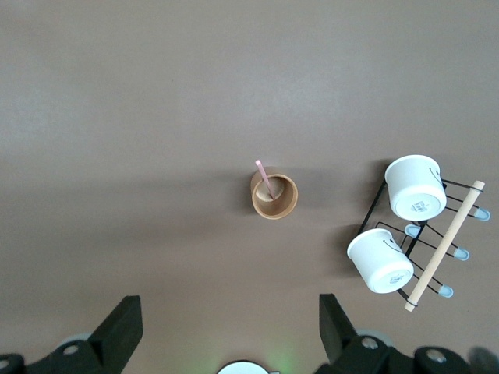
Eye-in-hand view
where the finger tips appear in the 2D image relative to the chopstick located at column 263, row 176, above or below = below
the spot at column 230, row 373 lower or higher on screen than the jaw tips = lower
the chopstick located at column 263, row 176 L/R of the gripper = right
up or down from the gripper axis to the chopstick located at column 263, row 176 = up
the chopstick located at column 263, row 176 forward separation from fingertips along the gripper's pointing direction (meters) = 0.400
